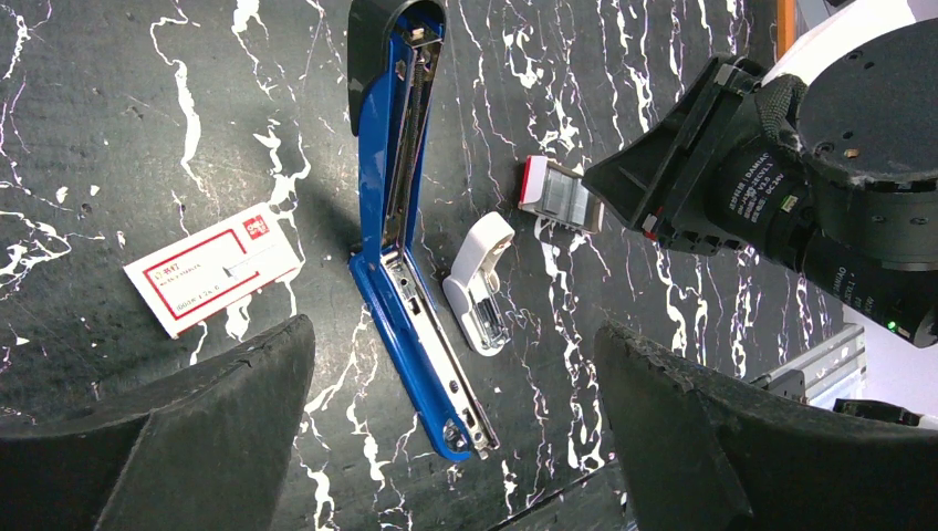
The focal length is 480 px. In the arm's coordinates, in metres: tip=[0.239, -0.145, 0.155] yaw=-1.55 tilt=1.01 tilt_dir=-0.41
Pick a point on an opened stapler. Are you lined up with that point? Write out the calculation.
Opened stapler: pixel (393, 222)
Going straight down, the gripper lands at: (316, 301)
Gap right in the image ≈ 0.024 m
Gap up in the image ≈ 0.042 m
Image right, in the arm's axes = (cos(yaw), sin(yaw)) = (cos(-1.55), sin(-1.55)) = (0.021, -1.000)
Image up, in the arm's axes = (-sin(yaw), cos(yaw)) = (1.000, 0.021)
Move = gap right × image right + gap up × image up = 0.024 × (0.021, -1.000) + 0.042 × (1.000, 0.021) = (0.043, -0.023) m
Goal = tip + move = (0.239, -0.145) + (0.043, -0.023) = (0.282, -0.168) m
Distance to move = √(0.043² + (-0.023)²) = 0.049 m
Lined up (within 0.02 m)? 0.049 ≥ 0.02, so no
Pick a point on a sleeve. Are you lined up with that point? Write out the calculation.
Sleeve: pixel (783, 108)
Going straight down, the gripper lands at: (316, 301)
Gap right in the image ≈ 0.164 m
Gap up in the image ≈ 0.092 m
Image right, in the arm's axes = (cos(yaw), sin(yaw)) = (cos(-1.55), sin(-1.55)) = (0.021, -1.000)
Image up, in the arm's axes = (-sin(yaw), cos(yaw)) = (1.000, 0.021)
Move = gap right × image right + gap up × image up = 0.164 × (0.021, -1.000) + 0.092 × (1.000, 0.021) = (0.095, -0.162) m
Goal = tip + move = (0.239, -0.145) + (0.095, -0.162) = (0.334, -0.307) m
Distance to move = √(0.095² + (-0.162)²) = 0.188 m
Lined up (within 0.02 m)? 0.188 ≥ 0.02, so no
